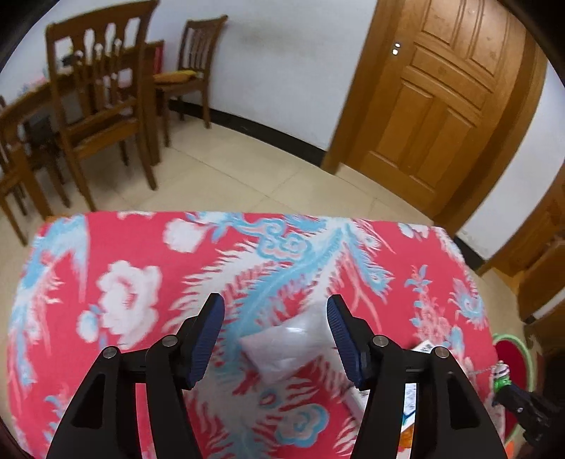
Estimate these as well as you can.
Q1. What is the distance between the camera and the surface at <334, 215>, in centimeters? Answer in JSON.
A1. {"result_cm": 109.9}

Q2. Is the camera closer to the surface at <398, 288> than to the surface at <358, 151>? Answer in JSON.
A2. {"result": true}

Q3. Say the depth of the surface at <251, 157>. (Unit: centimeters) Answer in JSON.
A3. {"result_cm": 131.0}

